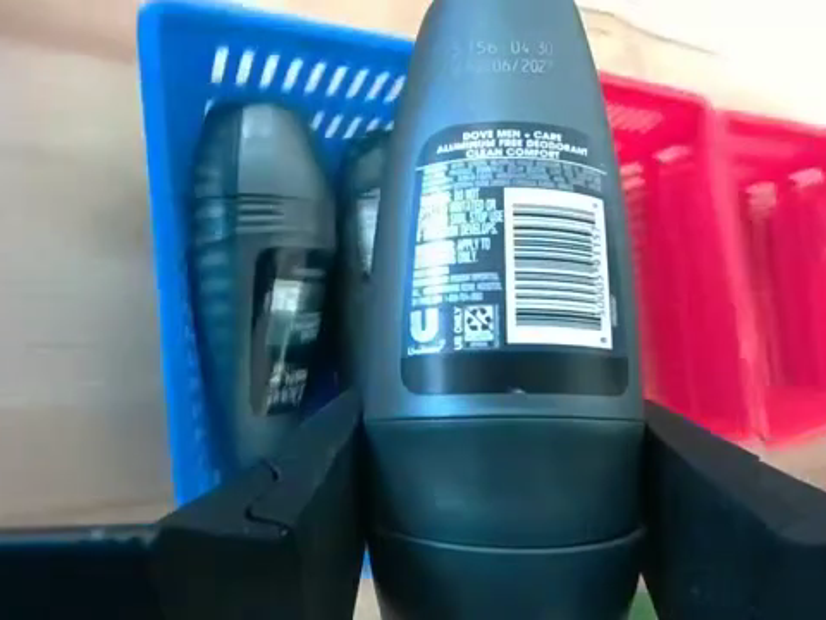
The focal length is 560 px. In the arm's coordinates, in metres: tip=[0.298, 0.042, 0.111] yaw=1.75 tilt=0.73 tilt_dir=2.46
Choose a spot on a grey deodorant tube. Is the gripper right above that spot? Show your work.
Grey deodorant tube: pixel (506, 295)
Spot straight below the gripper: (324, 397)
Error right in the image ≈ -0.019 m, ignoring height (the point only appears right of the landing spot because of the viewpoint)
Error up in the image ≈ 0.019 m
Image right, in the arm's axes = (cos(yaw), sin(yaw)) = (cos(1.75), sin(1.75)) = (-0.178, 0.984)
Image up, in the arm's axes = (-sin(yaw), cos(yaw)) = (-0.984, -0.178)
Move = error right · image right + error up · image up = -0.019 · (-0.178, 0.984) + 0.019 · (-0.984, -0.178) = (-0.015, -0.022) m
New position = tip + move = (0.298, 0.042) + (-0.015, -0.022) = (0.283, 0.020) m
Distance to move = √((-0.015)² + (-0.022)²) = 0.027 m
Lined up (within 0.02 m)? 0.027 ≥ 0.02, so no
